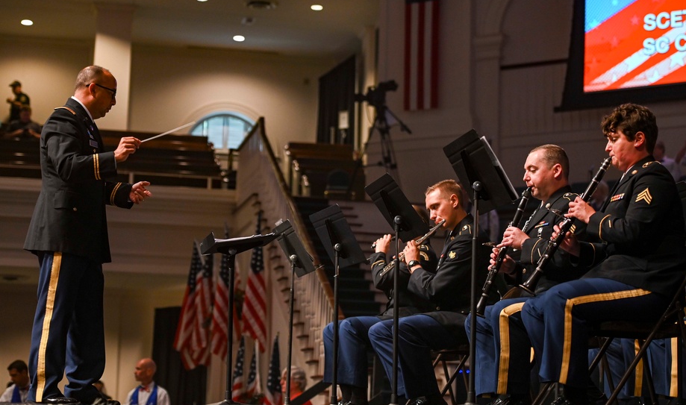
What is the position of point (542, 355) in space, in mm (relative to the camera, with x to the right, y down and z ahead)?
(820, 630, 3773)

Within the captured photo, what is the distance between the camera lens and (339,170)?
13134 millimetres

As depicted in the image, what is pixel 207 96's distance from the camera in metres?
18.9

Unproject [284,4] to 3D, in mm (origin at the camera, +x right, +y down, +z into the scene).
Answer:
(-1020, -3464, 16049)

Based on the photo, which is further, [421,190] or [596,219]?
[421,190]

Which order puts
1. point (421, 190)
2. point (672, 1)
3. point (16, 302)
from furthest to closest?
1. point (16, 302)
2. point (421, 190)
3. point (672, 1)

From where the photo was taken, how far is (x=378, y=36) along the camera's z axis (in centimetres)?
1499

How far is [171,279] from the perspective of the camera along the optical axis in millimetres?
14559

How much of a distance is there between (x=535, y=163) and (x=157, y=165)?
1042 centimetres

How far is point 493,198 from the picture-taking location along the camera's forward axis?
3.98 meters

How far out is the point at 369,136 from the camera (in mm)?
13708

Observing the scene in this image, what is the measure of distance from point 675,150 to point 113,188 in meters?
9.13

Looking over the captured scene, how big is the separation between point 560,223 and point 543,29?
10250 mm

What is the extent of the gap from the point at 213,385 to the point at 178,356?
12.2ft

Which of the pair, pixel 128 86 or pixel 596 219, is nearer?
pixel 596 219

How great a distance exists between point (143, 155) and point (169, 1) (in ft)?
10.6

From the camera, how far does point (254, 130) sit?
519 inches

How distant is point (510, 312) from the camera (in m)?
4.05

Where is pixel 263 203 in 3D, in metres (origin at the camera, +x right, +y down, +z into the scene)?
(-1.05, 0.01, 12.10)

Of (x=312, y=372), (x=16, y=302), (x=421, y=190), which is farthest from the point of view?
(x=16, y=302)

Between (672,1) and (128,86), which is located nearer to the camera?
(672,1)

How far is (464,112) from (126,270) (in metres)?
5.50

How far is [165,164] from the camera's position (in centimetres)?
1419
